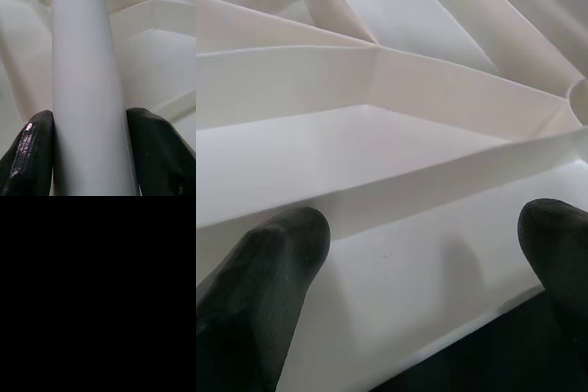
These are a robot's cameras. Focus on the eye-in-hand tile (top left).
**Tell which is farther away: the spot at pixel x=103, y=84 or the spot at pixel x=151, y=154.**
The more distant is the spot at pixel x=103, y=84.

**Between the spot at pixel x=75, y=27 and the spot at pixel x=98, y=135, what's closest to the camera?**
The spot at pixel x=98, y=135 sits closer.

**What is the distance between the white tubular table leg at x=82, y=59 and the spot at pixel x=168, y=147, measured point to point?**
It comes to 5.2cm.

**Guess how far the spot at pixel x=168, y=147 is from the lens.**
The spot at pixel x=168, y=147 sits about 6.4cm away.

